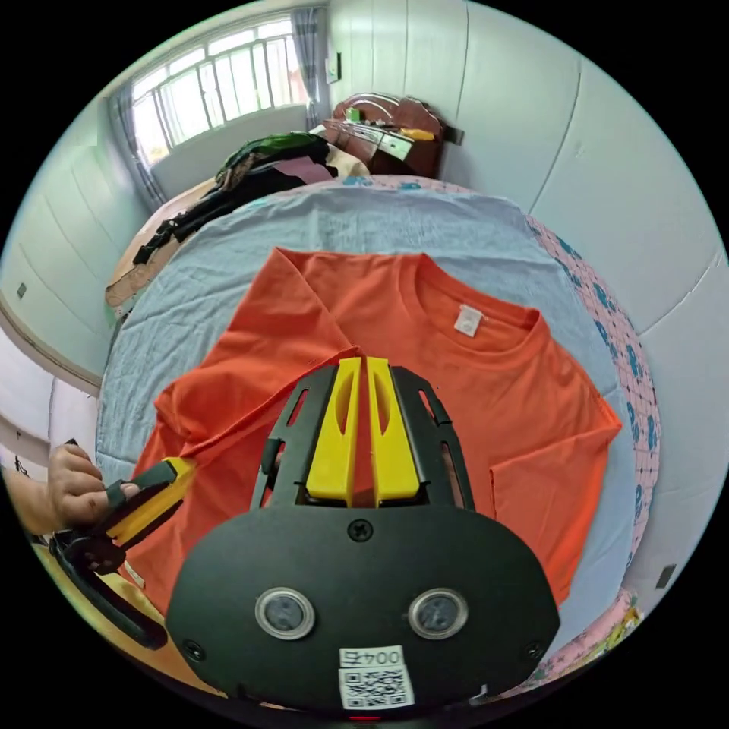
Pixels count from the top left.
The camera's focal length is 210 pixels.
(1) Point (457, 313) vs point (499, 472): is the first one nearer the camera? (yes/no)
Solution: No.
(2) Work out how far point (237, 411) is from the camera's viewpoint.
Solution: About 18.4 cm.
(3) Need the closer of point (512, 263) and point (216, 221) to the camera.
Solution: Point (512, 263).
(4) how about point (331, 249), is it farther than 60 cm from the camera
(yes/no)
Solution: No.
(5) If I drew a straight line from point (457, 313) to point (216, 221), how long would it be?
Solution: About 50.1 cm.
(6) What's the depth of point (383, 192) in this frame?
Solution: About 33.1 cm.
(7) Measure the straight-line distance from point (512, 263) to point (237, 411).
Solution: About 43.8 cm.
